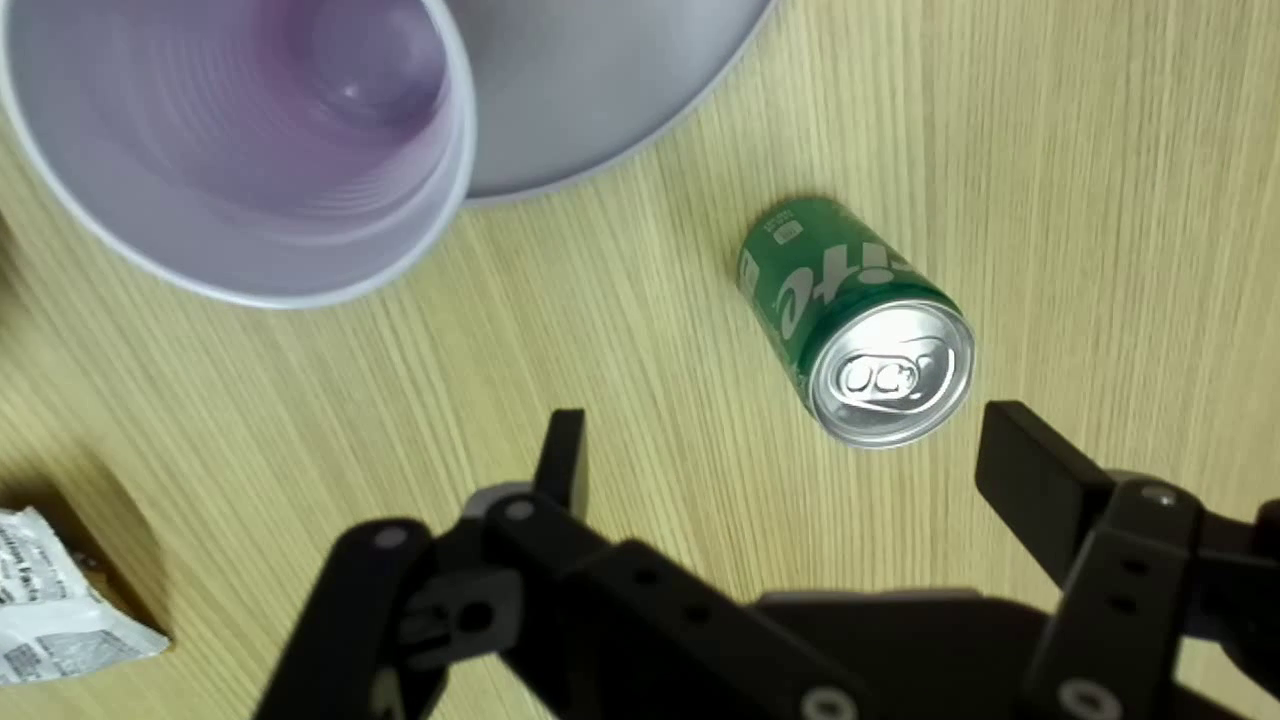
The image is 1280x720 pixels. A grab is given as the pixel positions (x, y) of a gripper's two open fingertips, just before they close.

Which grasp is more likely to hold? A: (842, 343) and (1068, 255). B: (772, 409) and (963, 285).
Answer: B

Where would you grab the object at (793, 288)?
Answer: [[768, 401], [950, 257]]

